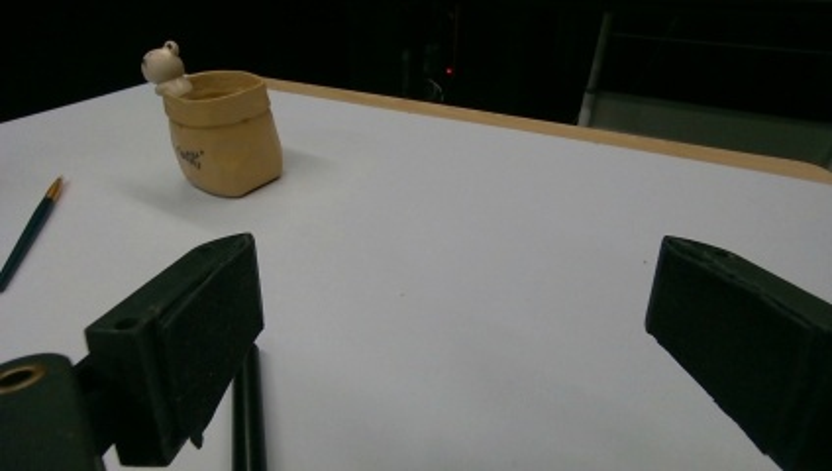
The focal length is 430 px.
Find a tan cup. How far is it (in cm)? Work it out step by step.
Position in the image: (224, 132)
Opposite edges: (173, 146), (274, 121)
Apparent size = √((274 − 173)² + (146 − 121)²) = 104 px
True size ≈ 7.7 cm
Depth = focal length × true size ÷ apparent size = 430 × 7.7 ÷ 104 = 31.8 cm
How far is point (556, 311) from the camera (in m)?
0.222
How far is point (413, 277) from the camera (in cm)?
24.6
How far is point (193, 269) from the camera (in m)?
0.073
